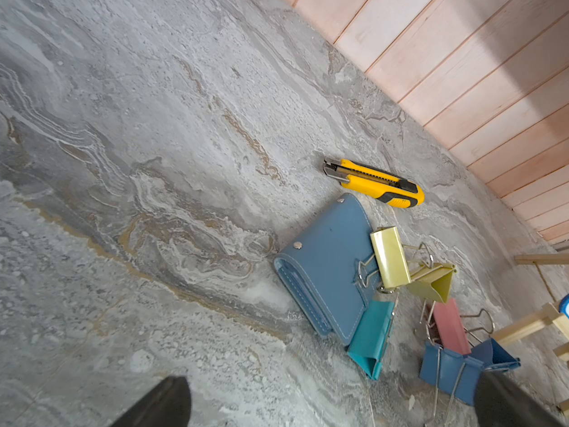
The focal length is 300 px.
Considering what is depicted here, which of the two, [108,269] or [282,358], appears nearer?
[108,269]

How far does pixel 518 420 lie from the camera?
6.6 centimetres

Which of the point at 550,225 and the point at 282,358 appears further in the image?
the point at 550,225

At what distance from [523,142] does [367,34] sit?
348 mm

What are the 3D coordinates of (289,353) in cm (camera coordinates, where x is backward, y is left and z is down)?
(-20.9, -0.5, 8.9)

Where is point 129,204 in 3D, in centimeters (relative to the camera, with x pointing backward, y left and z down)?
(-19.4, 8.8, -0.5)

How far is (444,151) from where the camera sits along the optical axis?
18.58 inches

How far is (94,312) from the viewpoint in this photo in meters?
0.167

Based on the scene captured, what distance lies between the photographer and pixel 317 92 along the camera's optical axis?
0.334m

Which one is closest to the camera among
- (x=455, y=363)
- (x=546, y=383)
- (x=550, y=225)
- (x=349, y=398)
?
(x=349, y=398)

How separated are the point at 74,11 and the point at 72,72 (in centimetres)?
4.8

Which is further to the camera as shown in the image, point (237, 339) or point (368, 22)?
point (368, 22)

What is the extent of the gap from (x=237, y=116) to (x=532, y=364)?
0.491 meters

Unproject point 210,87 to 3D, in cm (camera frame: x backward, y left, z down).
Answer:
(-25.8, 5.8, -9.5)

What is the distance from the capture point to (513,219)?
0.547 meters

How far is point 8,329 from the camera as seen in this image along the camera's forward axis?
0.494ft

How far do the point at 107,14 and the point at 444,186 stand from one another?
421 millimetres

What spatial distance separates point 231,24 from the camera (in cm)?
29.9

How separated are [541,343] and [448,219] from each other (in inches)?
10.09

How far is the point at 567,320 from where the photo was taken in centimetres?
28.3

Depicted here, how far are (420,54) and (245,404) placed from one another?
457 mm

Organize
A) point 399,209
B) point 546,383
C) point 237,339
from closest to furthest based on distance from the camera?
point 237,339 → point 399,209 → point 546,383

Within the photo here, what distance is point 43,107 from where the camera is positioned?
0.191 m
